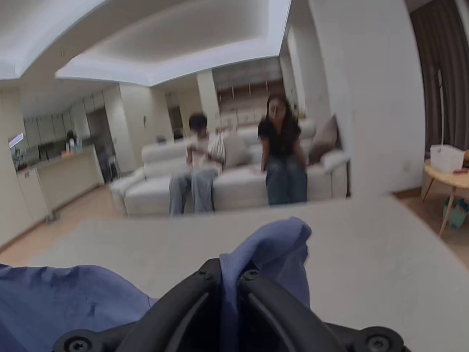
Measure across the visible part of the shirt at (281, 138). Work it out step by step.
Physical size ~ 34.9 cm
Endpoints: (258, 137), (296, 139)
Size in the image = sqrt((296 - 258)**2 + (139 - 137)**2) = 38 px
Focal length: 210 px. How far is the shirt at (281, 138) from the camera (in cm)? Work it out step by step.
Depth = focal length * physical size / size in the image = 210 * 34.9 / 38 = 192.9 cm
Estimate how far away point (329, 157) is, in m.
1.727
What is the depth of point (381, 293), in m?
0.390
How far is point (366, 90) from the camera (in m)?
1.330
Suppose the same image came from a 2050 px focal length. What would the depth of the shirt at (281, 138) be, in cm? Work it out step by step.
Depth = focal length * physical size / size in the image = 2050 * 34.9 / 38 = 1882.8 cm
